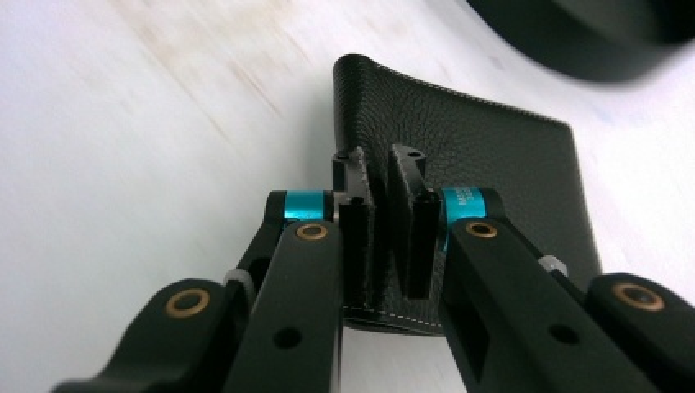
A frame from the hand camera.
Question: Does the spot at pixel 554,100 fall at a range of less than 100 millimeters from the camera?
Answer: No

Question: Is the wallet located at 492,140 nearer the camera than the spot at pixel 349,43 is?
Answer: Yes

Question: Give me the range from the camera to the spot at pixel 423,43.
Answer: Roughly 17.4 centimeters.

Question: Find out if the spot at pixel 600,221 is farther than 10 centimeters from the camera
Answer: Yes

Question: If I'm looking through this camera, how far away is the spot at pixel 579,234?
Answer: It's roughly 14.0 centimeters from the lens.

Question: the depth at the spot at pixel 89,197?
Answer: About 11.7 centimeters from the camera.

